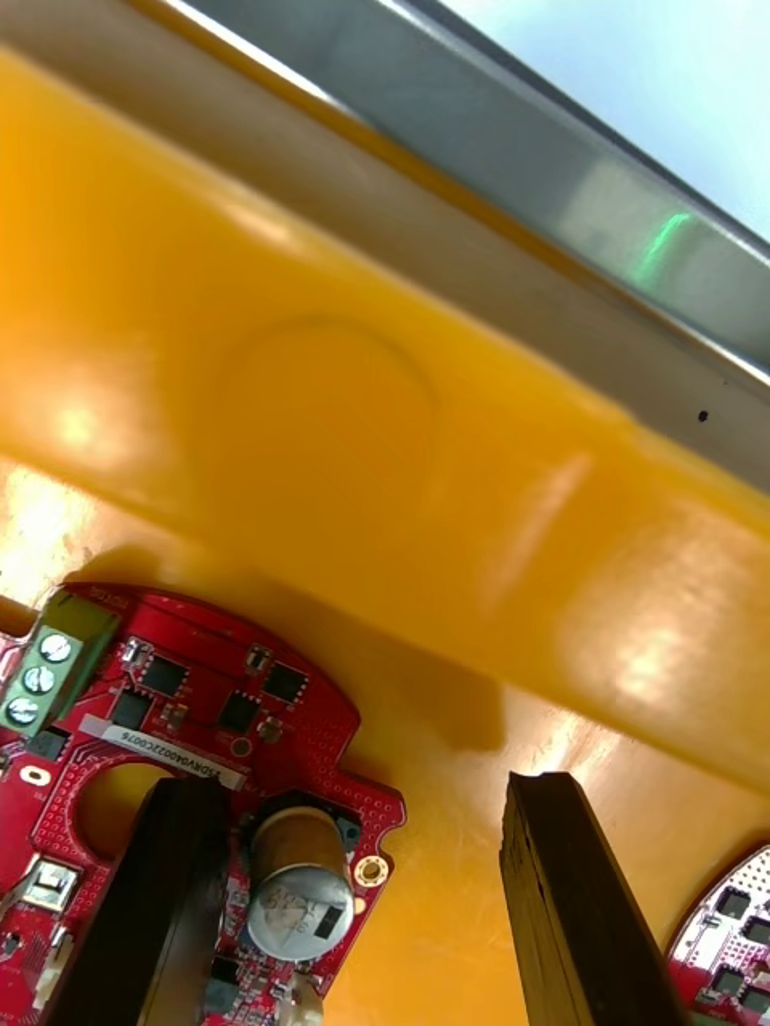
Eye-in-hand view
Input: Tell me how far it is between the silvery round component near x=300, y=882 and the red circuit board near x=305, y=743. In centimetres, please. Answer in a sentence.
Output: As the crow flies, the silvery round component near x=300, y=882 to the red circuit board near x=305, y=743 is 2.1 centimetres.
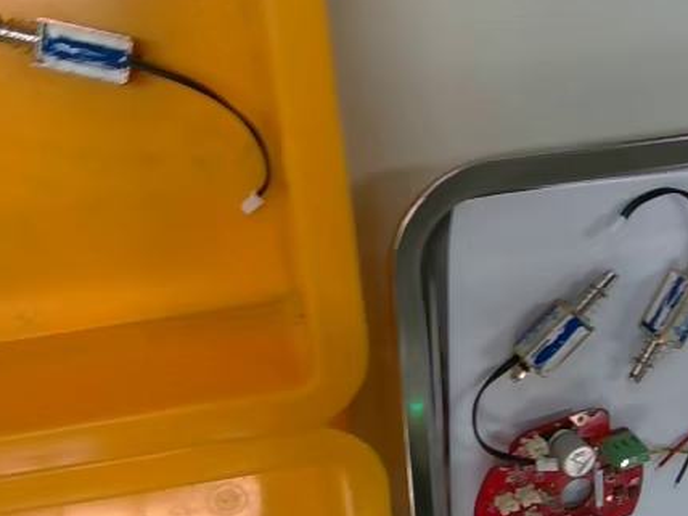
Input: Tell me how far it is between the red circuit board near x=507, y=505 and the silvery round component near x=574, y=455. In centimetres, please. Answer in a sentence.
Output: As the crow flies, the red circuit board near x=507, y=505 to the silvery round component near x=574, y=455 is 4.1 centimetres.
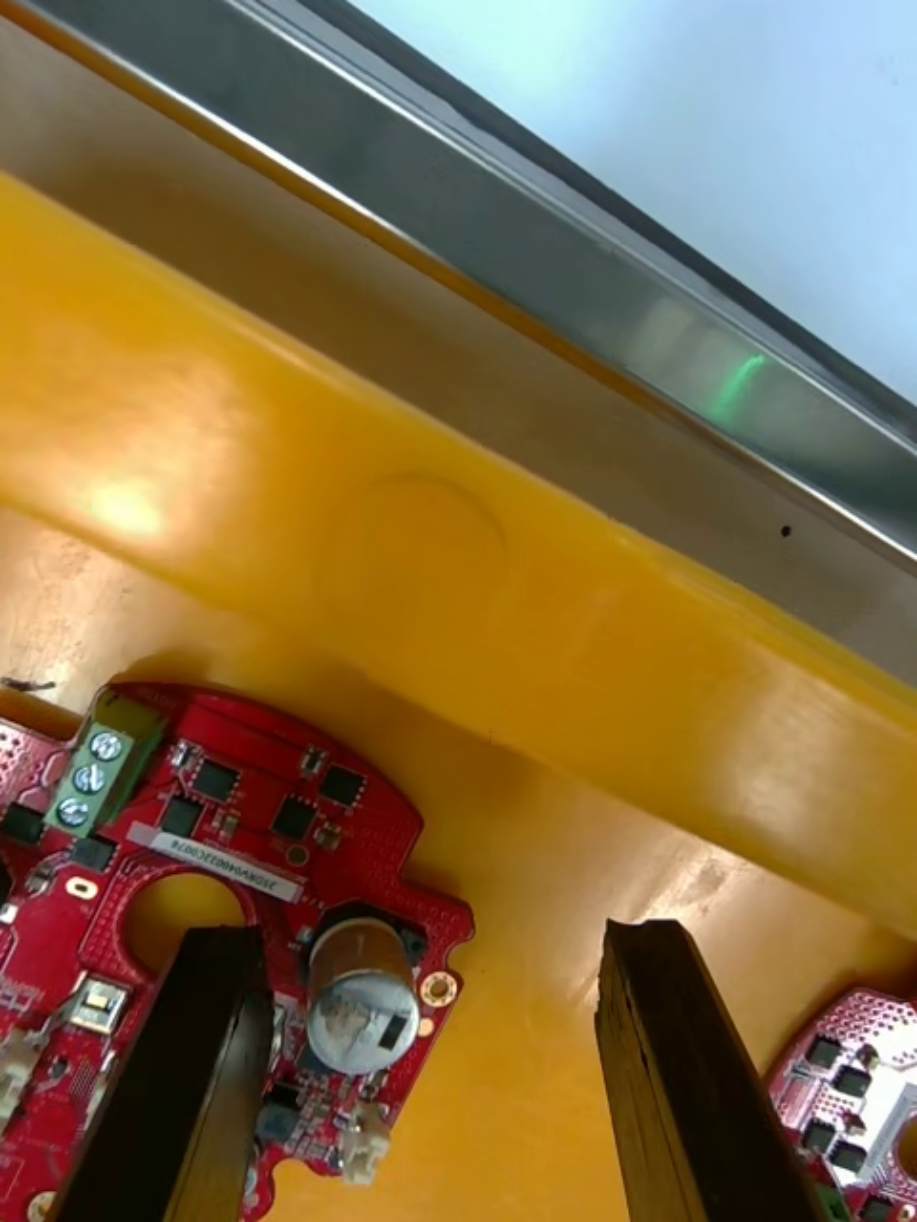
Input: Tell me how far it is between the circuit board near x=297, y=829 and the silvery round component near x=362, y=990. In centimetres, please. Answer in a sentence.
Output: As the crow flies, the circuit board near x=297, y=829 to the silvery round component near x=362, y=990 is 2.5 centimetres.
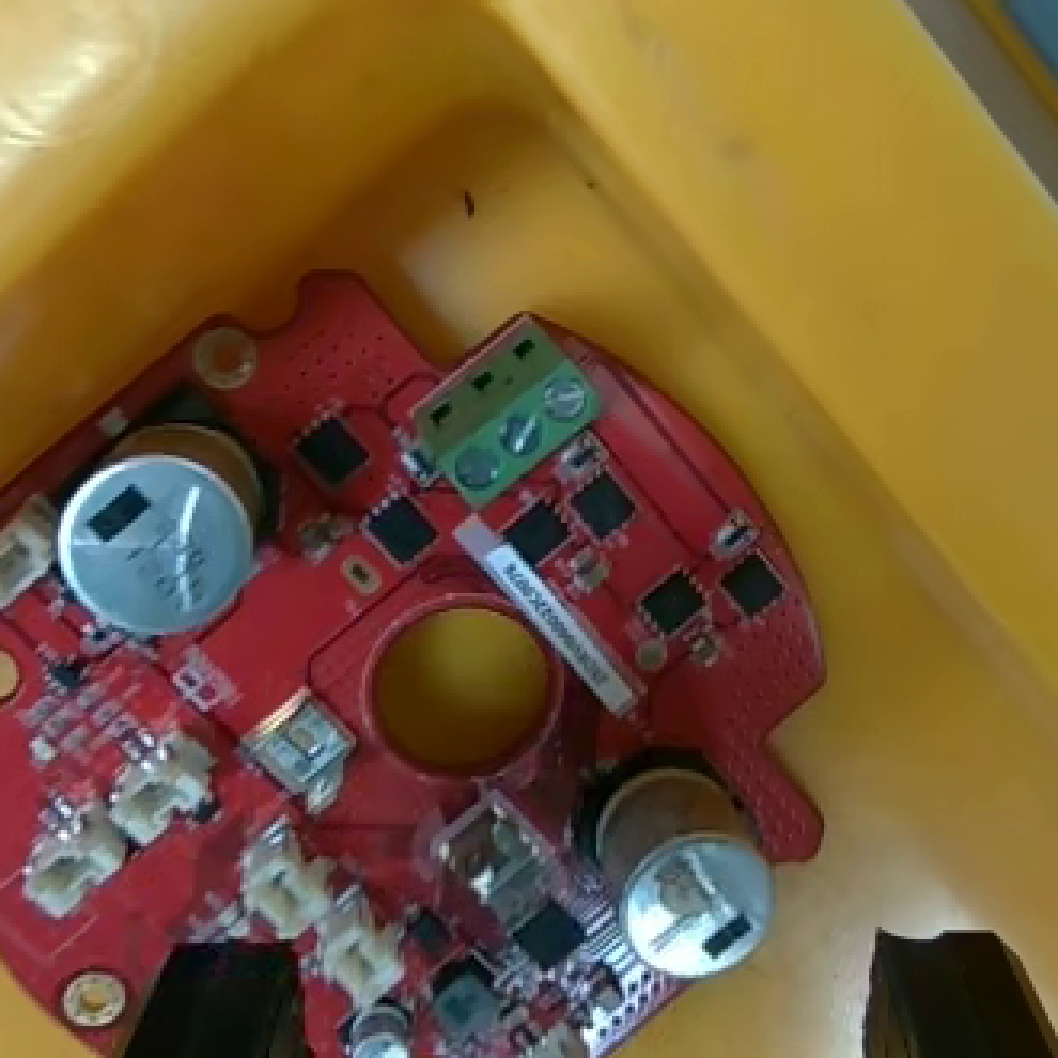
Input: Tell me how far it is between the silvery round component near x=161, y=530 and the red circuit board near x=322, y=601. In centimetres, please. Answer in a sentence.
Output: As the crow flies, the silvery round component near x=161, y=530 to the red circuit board near x=322, y=601 is 2.5 centimetres.
